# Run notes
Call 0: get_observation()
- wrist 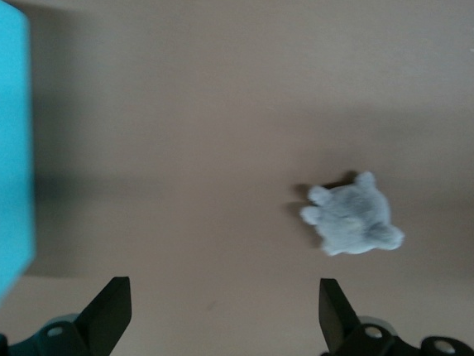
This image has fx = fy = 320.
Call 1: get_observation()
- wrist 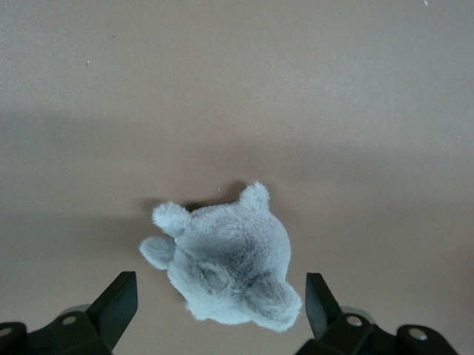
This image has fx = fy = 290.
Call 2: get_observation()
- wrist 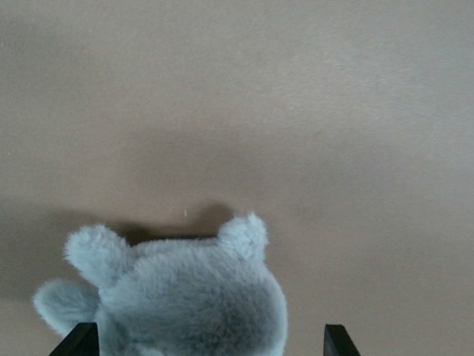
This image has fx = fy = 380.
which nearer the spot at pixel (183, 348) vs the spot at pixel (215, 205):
The spot at pixel (183, 348)
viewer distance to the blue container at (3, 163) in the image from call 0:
32.2 centimeters
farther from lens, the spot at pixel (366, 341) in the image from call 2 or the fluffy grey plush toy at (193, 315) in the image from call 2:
The spot at pixel (366, 341) in the image from call 2
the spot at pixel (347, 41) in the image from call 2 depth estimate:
18.4 centimeters
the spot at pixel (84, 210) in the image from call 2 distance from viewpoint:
17.5 centimeters
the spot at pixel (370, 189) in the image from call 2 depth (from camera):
21.0 centimeters
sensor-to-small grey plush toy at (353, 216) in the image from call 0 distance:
38.1 centimeters
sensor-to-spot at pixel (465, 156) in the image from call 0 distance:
43.5 centimeters
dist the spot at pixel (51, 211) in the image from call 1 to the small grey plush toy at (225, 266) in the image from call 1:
14.2 centimeters
